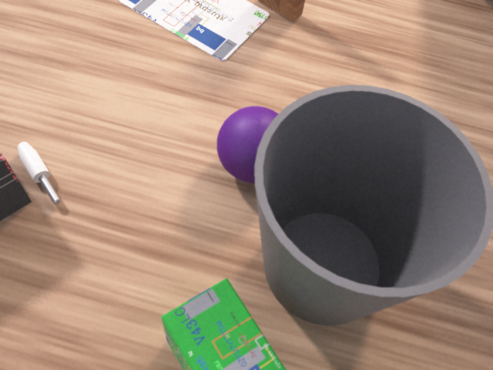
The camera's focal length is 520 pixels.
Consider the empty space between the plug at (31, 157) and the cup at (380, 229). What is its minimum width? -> About 10 centimetres
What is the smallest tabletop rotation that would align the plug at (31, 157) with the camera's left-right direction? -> About 54°
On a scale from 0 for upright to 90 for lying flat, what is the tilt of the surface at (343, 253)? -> About 90°
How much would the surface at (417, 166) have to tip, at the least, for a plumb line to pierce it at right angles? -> About 81°
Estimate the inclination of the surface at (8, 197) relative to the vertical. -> About 0°
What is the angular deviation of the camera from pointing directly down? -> About 30°
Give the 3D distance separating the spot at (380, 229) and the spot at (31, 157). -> About 18 centimetres
